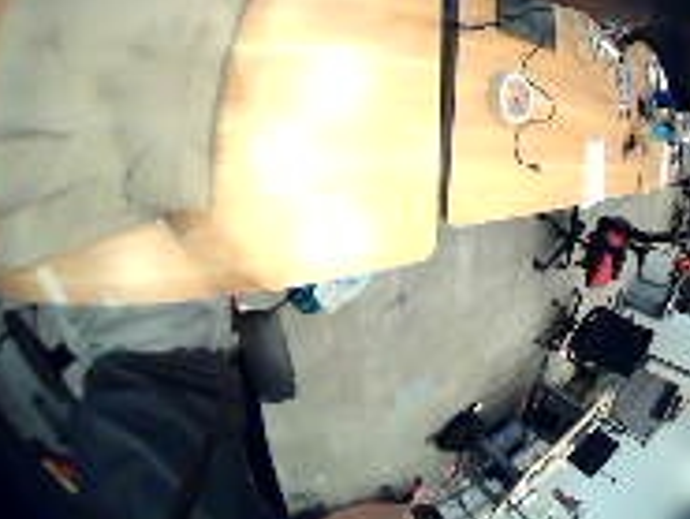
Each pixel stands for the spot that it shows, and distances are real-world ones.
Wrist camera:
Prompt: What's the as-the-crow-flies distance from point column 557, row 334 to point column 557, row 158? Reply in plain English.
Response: The estimated distance from point column 557, row 158 to point column 557, row 334 is 263.3 cm.

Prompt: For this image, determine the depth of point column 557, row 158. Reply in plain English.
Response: The distance between the lens and point column 557, row 158 is 60.8 cm.

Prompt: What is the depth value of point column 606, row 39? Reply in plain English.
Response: Point column 606, row 39 has a depth from the camera of 52.0 cm.

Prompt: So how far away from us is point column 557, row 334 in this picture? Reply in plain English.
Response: The range from the camera to point column 557, row 334 is 245.3 cm.

